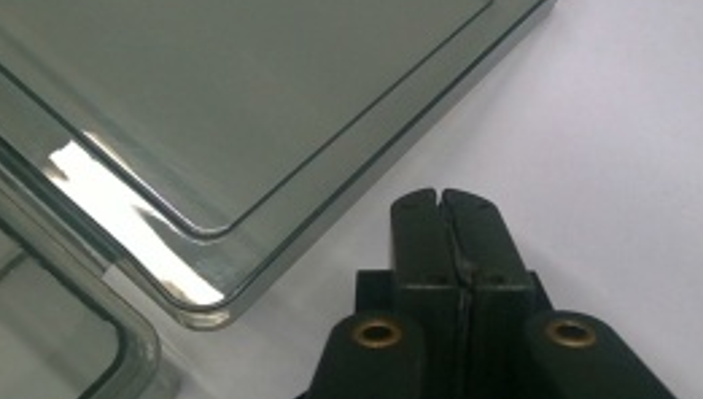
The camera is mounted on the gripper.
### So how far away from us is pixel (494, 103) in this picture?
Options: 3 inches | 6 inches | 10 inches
6 inches

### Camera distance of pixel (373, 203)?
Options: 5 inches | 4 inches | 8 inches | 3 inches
5 inches

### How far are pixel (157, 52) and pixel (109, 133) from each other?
1 inch.

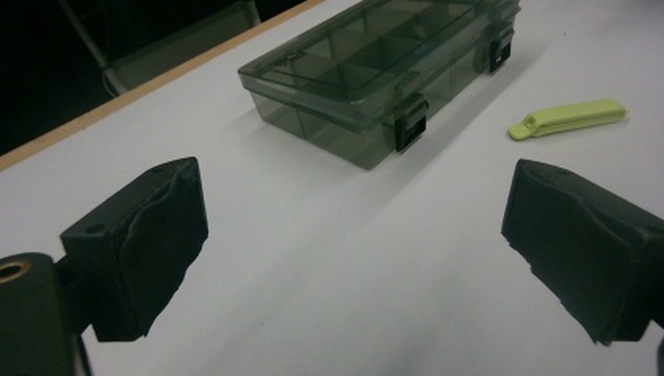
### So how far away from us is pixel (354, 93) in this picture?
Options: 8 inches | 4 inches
8 inches

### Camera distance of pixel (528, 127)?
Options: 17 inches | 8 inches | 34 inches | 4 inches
8 inches

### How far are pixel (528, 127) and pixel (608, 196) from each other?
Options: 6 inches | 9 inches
6 inches

